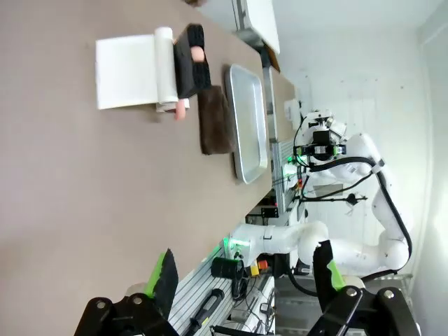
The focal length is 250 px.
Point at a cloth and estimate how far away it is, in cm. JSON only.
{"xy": [215, 118], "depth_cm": 59.1}
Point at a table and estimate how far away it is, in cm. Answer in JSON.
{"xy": [71, 182], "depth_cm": 27.4}
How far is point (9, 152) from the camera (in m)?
0.198
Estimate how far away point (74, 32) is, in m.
0.261
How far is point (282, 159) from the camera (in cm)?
210.4
